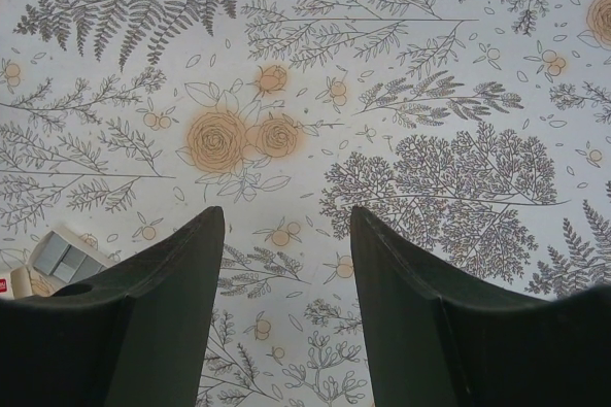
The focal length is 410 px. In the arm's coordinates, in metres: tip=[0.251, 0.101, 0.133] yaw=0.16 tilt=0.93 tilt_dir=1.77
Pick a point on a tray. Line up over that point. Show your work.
Tray: at (71, 258)
Where the gripper would land: (297, 203)
Offset right in the picture ~ -0.149 m
Offset up in the picture ~ -0.037 m
Picture right, in the arm's axes = (cos(yaw), sin(yaw)) = (cos(0.16), sin(0.16)) = (0.987, 0.159)
Picture up, in the arm's axes = (-sin(yaw), cos(yaw)) = (-0.159, 0.987)
Move = offset right * picture right + offset up * picture up = -0.149 * (0.987, 0.159) + (-0.037) * (-0.159, 0.987) = (-0.141, -0.060) m
Target = tip + move = (0.251, 0.101) + (-0.141, -0.060) = (0.110, 0.041) m
Distance to move = sqrt((-0.141)**2 + (-0.060)**2) = 0.153 m
Lined up to begin with (within 0.02 m)? 0.153 >= 0.02, so no
